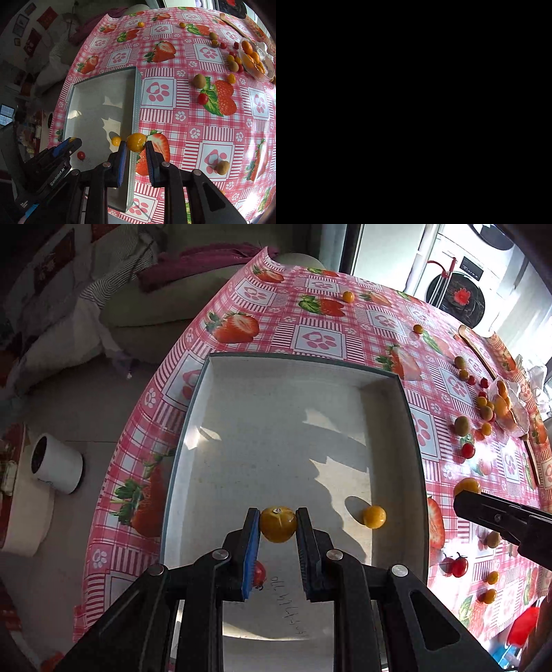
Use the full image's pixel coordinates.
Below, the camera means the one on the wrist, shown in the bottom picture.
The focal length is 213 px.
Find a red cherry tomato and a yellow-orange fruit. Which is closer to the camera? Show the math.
Red cherry tomato: pixel (259, 574), depth ≈ 14.3 cm
Yellow-orange fruit: pixel (277, 524), depth ≈ 11.0 cm
Depths: 11.0 < 14.3
Answer: yellow-orange fruit
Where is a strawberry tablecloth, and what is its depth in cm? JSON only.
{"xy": [318, 338], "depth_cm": 26.6}
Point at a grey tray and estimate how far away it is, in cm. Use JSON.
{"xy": [410, 431], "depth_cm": 17.6}
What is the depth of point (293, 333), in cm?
26.8
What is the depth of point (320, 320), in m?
0.288
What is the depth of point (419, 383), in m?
0.245
